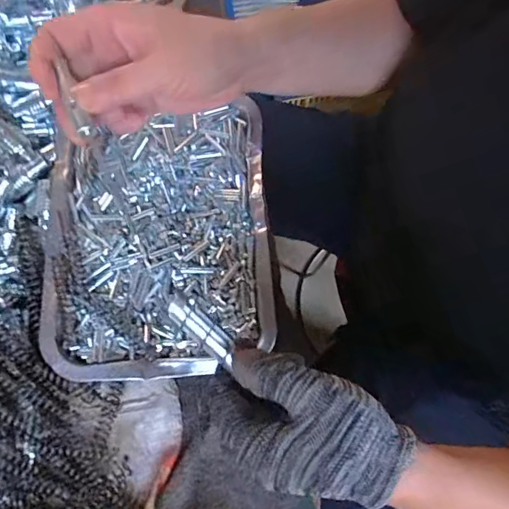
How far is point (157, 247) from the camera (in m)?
0.368
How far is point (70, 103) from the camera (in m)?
0.256
